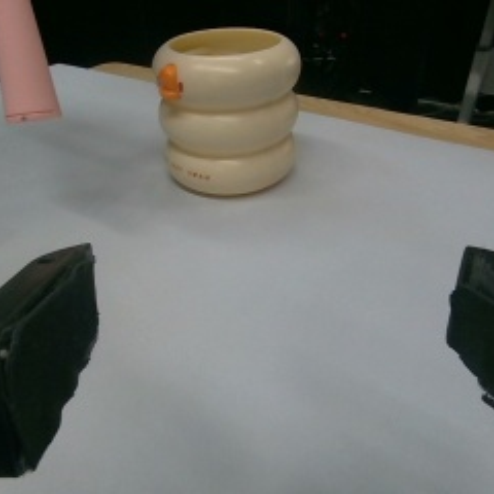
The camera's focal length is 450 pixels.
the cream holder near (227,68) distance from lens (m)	0.272
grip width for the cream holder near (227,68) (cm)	9.6
